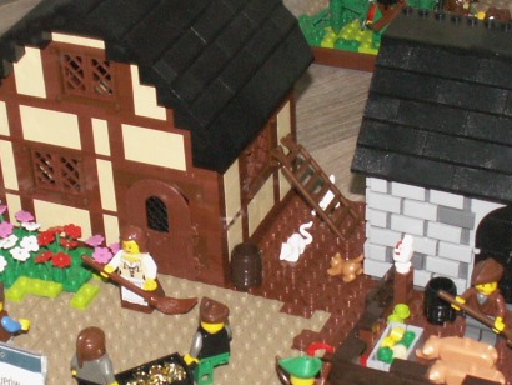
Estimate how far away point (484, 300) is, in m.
0.675
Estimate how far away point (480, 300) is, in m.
0.675
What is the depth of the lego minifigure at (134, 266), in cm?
72.1
